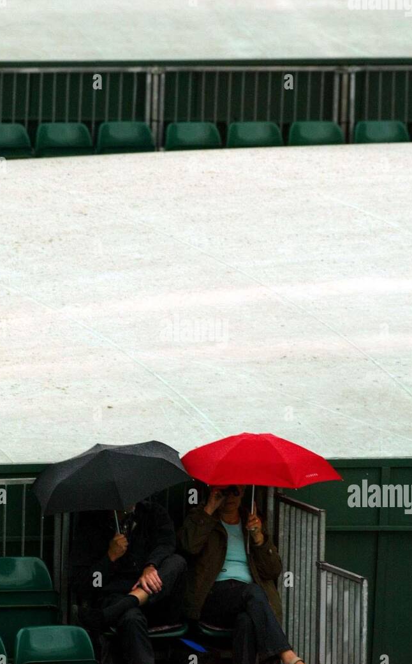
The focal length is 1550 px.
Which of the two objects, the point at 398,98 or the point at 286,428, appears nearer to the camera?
the point at 286,428

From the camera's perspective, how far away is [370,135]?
21.9m

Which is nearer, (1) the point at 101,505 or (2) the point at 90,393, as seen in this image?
(1) the point at 101,505

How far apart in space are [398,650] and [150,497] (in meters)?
2.36

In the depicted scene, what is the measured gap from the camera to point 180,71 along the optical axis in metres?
21.6

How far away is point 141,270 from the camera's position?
1773 centimetres

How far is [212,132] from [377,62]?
8.58 ft

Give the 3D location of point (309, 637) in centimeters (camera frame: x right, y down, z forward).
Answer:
(77, 230, 1158)

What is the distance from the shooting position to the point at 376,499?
40.3ft

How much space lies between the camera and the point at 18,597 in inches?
456

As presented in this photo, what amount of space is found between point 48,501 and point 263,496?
5.99 feet

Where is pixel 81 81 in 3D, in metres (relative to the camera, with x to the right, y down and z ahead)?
(-1.72, -3.44, 21.34)

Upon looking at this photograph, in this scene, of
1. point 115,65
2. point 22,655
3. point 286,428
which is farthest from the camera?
point 115,65

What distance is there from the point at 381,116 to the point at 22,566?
12.4 metres

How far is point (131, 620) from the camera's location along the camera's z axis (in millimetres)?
10983

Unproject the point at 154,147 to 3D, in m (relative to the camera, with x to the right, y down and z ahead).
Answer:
(-0.72, -2.55, 21.37)

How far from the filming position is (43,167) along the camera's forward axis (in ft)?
67.4

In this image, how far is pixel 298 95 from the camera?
22.0m

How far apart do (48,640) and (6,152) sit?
1117cm

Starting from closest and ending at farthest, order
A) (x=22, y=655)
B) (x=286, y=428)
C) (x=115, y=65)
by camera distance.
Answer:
(x=22, y=655) → (x=286, y=428) → (x=115, y=65)

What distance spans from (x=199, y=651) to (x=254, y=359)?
16.8 feet

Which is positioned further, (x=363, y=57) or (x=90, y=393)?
(x=363, y=57)

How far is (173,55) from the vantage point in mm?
22968
